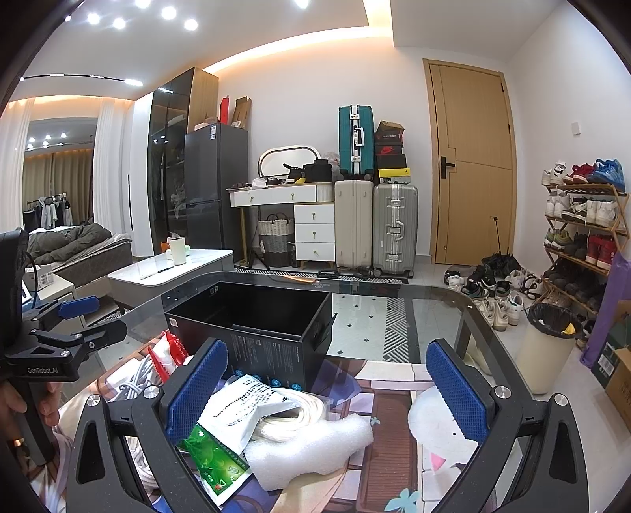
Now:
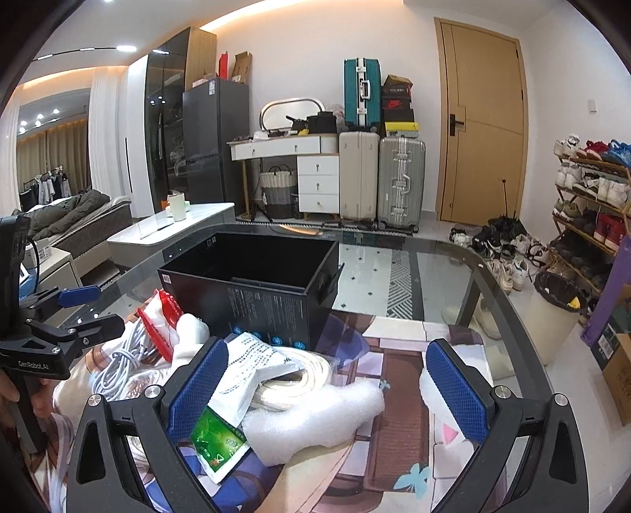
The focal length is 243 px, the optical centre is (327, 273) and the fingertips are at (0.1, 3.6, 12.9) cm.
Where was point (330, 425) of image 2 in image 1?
[324, 454]
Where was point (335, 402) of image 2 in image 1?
[328, 433]
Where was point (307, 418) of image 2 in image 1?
[303, 447]
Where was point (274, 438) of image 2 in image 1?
[273, 465]
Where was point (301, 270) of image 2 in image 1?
[297, 319]
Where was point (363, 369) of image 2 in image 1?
[355, 408]
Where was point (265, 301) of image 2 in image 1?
[265, 347]
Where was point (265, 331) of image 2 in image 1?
[265, 374]
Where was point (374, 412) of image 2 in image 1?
[365, 443]
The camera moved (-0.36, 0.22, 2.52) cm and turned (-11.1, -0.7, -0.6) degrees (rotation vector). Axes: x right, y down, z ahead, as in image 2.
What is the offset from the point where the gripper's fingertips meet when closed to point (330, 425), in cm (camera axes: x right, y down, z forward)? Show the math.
Match in image 1: (324, 454)
Lens distortion: too large to triangulate
Depth by eye ≈ 12.8 cm
Right of the camera ≈ 0.2 cm
Down from the camera ≈ 9.3 cm
Offset = (right, down, depth) - fingertips = (0.2, 9.3, 12.8) - (0.1, 3.6, 12.9) = (0.1, 5.7, -0.1) cm
Between the fingers? no
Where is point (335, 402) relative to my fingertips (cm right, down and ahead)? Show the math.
Match in image 1: (328, 433)
Lens distortion: too large to triangulate
Depth by eye ≈ 13.3 cm
Right of the camera ≈ 0.5 cm
Down from the camera ≈ 7.8 cm
Offset = (right, down, depth) - fingertips = (0.5, 7.8, 13.3) - (0.1, 3.6, 12.9) = (0.4, 4.2, 0.4) cm
Between the fingers? no
